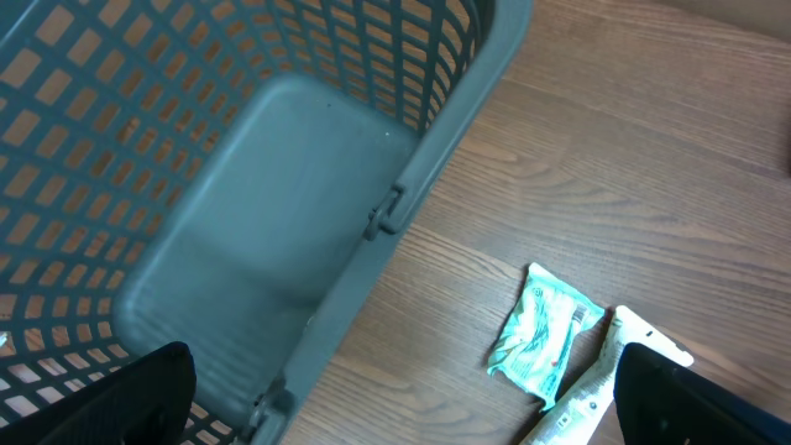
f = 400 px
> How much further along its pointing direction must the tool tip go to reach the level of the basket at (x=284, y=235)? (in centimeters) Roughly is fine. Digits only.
33
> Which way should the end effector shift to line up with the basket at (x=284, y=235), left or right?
left
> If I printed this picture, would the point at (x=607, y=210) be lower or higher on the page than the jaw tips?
higher
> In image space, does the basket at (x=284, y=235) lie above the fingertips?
yes
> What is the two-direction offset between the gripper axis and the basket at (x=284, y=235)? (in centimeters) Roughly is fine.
left: 13 / down: 14
